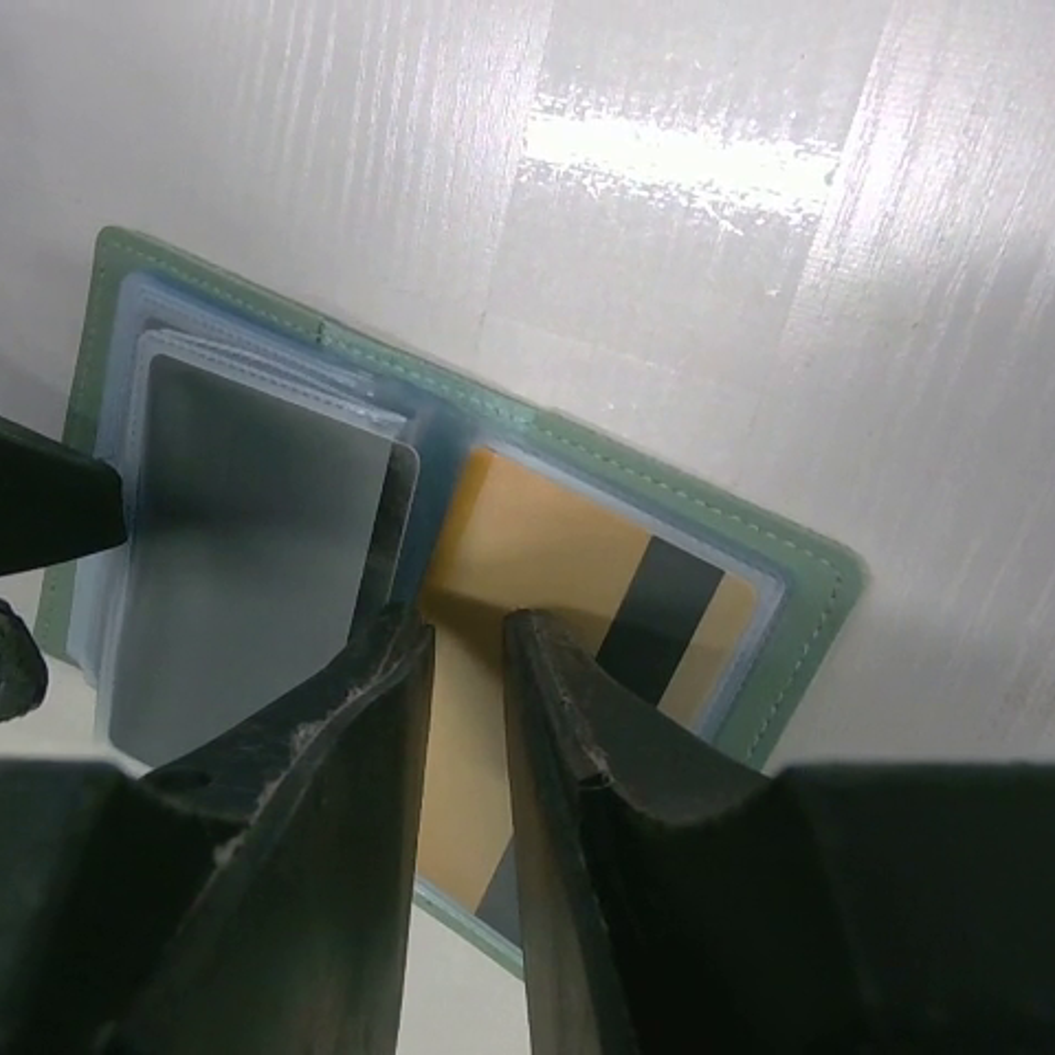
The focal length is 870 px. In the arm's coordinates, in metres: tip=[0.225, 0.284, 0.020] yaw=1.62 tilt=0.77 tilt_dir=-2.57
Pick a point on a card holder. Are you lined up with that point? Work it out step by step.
Card holder: pixel (319, 478)
Going straight down, the gripper lands at: (487, 615)
Error right in the picture ≈ -0.033 m
Error up in the picture ≈ 0.023 m
Picture right, in the arm's axes = (cos(yaw), sin(yaw)) = (cos(1.62), sin(1.62)) = (-0.049, 0.999)
Picture up, in the arm's axes = (-sin(yaw), cos(yaw)) = (-0.999, -0.049)
Move = error right · picture right + error up · picture up = -0.033 · (-0.049, 0.999) + 0.023 · (-0.999, -0.049) = (-0.021, -0.034) m
New position = tip + move = (0.225, 0.284) + (-0.021, -0.034) = (0.204, 0.250) m
Length of the move = √((-0.021)² + (-0.034)²) = 0.040 m
Lined up (within 0.02 m)? 0.040 ≥ 0.02, so no
